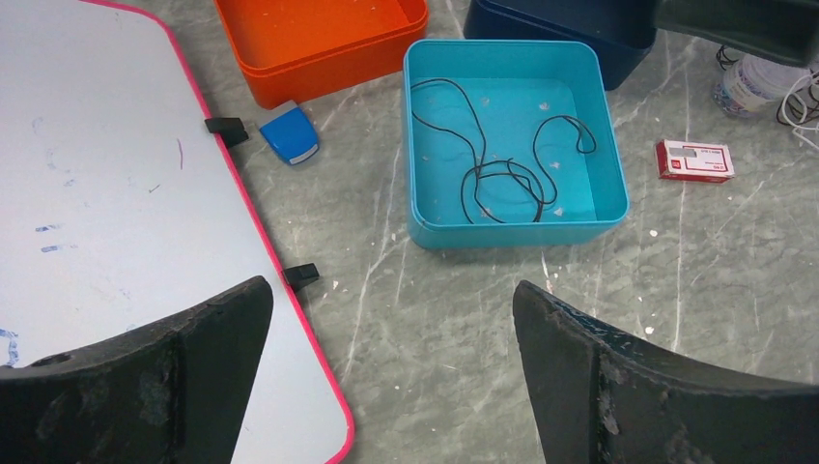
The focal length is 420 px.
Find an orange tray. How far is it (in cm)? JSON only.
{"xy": [291, 62], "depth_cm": 36.2}
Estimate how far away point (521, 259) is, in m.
0.39
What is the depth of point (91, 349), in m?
0.08
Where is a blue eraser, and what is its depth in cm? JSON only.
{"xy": [288, 132], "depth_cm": 38.2}
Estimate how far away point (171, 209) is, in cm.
30.4
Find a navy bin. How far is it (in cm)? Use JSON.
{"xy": [604, 23], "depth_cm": 47.4}
